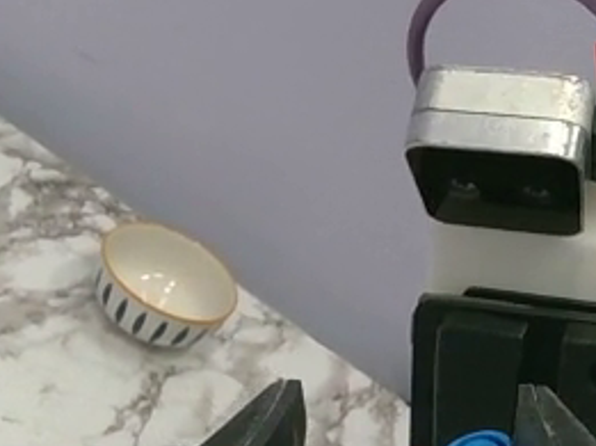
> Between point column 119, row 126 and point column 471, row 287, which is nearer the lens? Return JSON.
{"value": "point column 471, row 287"}
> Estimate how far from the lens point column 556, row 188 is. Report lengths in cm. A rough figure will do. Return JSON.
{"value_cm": 20}
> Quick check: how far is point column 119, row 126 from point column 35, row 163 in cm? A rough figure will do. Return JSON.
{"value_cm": 9}
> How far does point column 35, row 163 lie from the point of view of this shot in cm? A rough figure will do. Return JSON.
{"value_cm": 85}
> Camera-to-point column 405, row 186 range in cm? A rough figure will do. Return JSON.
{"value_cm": 84}
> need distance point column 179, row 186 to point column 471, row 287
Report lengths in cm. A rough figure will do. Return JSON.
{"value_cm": 70}
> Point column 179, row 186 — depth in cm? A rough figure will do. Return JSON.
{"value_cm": 91}
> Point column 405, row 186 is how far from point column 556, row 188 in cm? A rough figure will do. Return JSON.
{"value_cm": 63}
